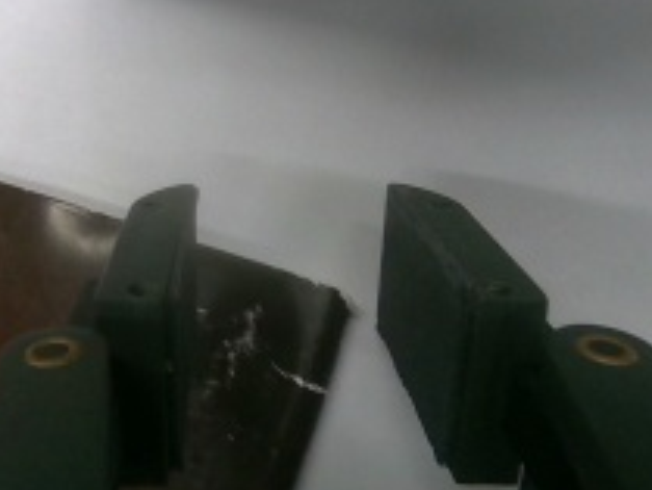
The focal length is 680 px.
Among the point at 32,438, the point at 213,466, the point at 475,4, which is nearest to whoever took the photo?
the point at 32,438

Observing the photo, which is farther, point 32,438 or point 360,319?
point 360,319

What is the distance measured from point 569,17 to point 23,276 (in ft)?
0.366

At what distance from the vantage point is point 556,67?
12.0 centimetres

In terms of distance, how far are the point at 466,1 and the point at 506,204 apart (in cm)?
4.0

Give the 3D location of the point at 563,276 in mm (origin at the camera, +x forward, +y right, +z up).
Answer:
(110, 36, -5)

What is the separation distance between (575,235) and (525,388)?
0.048 metres

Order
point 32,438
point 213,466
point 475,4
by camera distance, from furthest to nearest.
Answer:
point 475,4, point 213,466, point 32,438

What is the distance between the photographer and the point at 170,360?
0.229 ft

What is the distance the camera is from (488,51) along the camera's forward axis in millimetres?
123

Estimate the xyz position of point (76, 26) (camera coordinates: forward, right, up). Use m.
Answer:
(0.145, -0.056, 0.049)

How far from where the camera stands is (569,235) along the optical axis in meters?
0.112

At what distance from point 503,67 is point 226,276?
0.200ft

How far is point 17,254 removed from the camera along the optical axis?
0.425 ft

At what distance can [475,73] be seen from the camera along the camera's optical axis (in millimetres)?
123

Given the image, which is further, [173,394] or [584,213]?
[584,213]

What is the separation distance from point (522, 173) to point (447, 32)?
0.030 metres

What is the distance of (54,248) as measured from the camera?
0.421 ft

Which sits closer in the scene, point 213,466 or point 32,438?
point 32,438

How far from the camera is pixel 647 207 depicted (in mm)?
111

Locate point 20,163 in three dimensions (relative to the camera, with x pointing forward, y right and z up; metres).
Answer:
(0.137, -0.065, 0.017)

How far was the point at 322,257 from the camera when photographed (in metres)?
0.119

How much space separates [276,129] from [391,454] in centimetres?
6.0
